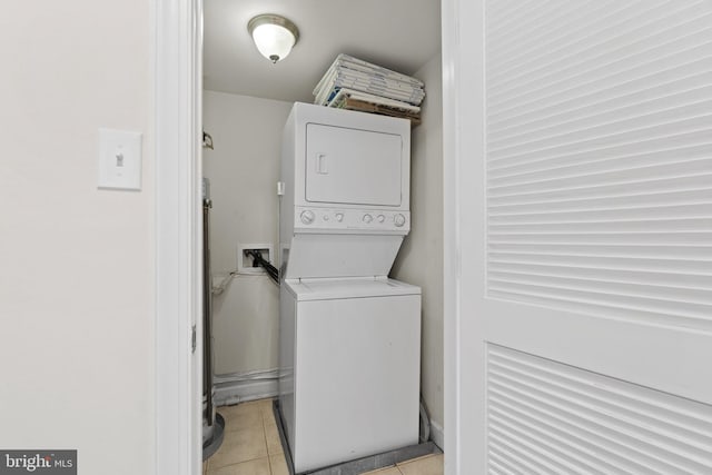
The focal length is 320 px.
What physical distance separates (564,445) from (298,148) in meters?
1.65

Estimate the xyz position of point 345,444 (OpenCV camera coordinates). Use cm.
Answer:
(-6, 110, 170)

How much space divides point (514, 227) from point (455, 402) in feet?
1.90

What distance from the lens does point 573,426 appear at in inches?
27.1

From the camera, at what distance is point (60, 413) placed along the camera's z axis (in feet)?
2.24

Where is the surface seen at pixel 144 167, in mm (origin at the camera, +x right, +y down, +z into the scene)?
(-490, -162, 737)

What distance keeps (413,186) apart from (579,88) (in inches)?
59.8

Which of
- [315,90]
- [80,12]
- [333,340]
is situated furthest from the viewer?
[315,90]

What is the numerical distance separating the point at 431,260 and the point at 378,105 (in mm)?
1016

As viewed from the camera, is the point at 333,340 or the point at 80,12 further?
the point at 333,340

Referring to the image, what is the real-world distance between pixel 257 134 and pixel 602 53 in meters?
2.27

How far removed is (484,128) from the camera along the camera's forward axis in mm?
888

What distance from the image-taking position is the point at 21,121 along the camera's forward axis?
666 millimetres

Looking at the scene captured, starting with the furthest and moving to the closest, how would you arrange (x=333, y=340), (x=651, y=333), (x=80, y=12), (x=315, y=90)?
(x=315, y=90)
(x=333, y=340)
(x=80, y=12)
(x=651, y=333)

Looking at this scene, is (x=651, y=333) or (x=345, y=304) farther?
(x=345, y=304)

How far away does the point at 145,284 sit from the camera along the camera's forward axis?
0.74 metres

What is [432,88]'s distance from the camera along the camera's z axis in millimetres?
1981

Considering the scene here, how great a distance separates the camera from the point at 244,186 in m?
2.46

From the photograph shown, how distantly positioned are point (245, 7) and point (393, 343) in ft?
6.17

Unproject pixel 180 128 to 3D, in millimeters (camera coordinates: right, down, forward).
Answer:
(-410, -255, 746)

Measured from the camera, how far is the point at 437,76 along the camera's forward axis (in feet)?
6.30

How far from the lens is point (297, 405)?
1627 mm

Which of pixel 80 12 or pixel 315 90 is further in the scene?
pixel 315 90
